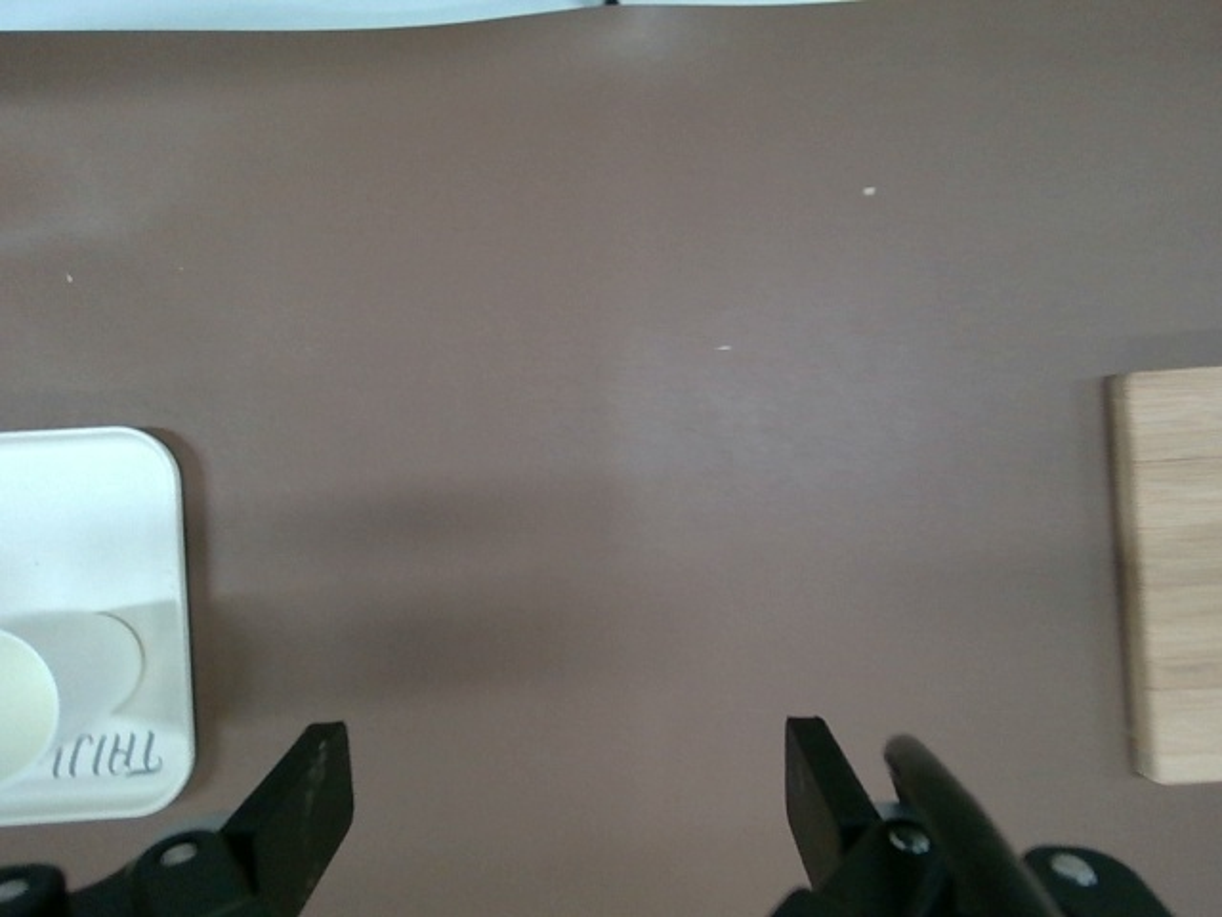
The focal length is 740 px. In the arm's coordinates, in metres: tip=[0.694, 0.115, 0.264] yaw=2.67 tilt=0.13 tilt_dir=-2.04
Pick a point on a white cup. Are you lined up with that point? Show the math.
White cup: at (69, 663)
Spot straight below the gripper: (593, 572)
Gap right in the image ≈ -0.256 m
Gap up in the image ≈ -0.032 m
Image right, in the arm's axes = (cos(yaw), sin(yaw)) = (cos(2.67), sin(2.67)) = (-0.891, 0.454)
Image up, in the arm's axes = (-sin(yaw), cos(yaw)) = (-0.454, -0.891)
Move = gap right · image right + gap up · image up = -0.256 · (-0.891, 0.454) + (-0.032) · (-0.454, -0.891) = (0.243, -0.088) m
Goal = tip + move = (0.694, 0.115) + (0.243, -0.088) = (0.937, 0.027) m
Distance to move = √(0.243² + (-0.088)²) = 0.258 m
Lined up (within 0.02 m)? 0.258 ≥ 0.02, so no
